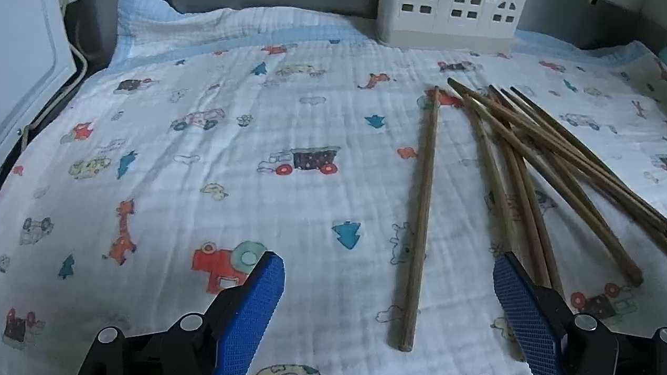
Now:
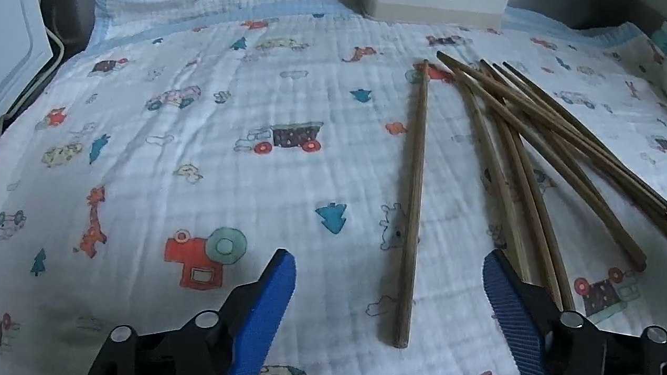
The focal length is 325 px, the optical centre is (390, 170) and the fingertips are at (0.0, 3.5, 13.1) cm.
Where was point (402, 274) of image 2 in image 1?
[409, 286]
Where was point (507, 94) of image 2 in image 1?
[513, 119]
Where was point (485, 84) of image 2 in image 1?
[492, 110]
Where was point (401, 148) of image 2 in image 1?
[412, 171]
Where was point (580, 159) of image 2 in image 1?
[582, 180]
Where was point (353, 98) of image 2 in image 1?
[367, 124]
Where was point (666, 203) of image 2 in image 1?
out of view
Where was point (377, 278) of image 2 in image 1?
[387, 289]
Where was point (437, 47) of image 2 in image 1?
[448, 73]
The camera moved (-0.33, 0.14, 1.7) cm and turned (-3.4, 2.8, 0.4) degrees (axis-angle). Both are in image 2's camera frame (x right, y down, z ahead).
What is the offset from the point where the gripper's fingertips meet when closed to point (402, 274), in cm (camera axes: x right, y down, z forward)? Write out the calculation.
Match in image 1: (409, 286)
Lens distortion: too large to triangulate
Depth by eye ≈ 14.2 cm
Right of the camera ≈ 0.6 cm
Down from the camera ≈ 4.7 cm
Offset = (right, down, depth) - fingertips = (0.6, 4.7, 14.2) - (0.0, 3.5, 13.1) = (0.6, 1.2, 1.1) cm
Between the fingers? maybe
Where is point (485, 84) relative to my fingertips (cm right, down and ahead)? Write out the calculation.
Match in image 1: (492, 110)
Lens distortion: small
Without the rotation = (492, 110) rotated by (3.4, -2.8, -0.4) degrees = (475, 90)
Disparity in x = 475 - 485 = -10 px
Pixels from centre = 475 - 390 = 85 px
Depth = (focal length * move right - pixels from centre * move ahead) / disparity = (325 * (-0.33) - 85 * 1.7) / (-10) = (-107.25 - 144.5) / (-10) = -251.75 / (-10) = 25.2 cm
Right of the camera ≈ 7.8 cm
Down from the camera ≈ -7.0 cm
Offset = (right, down, depth) - fingertips = (7.8, -7.0, 25.2) - (0.0, 3.5, 13.1) = (7.8, -10.5, 12.1) cm
Between the fingers? no
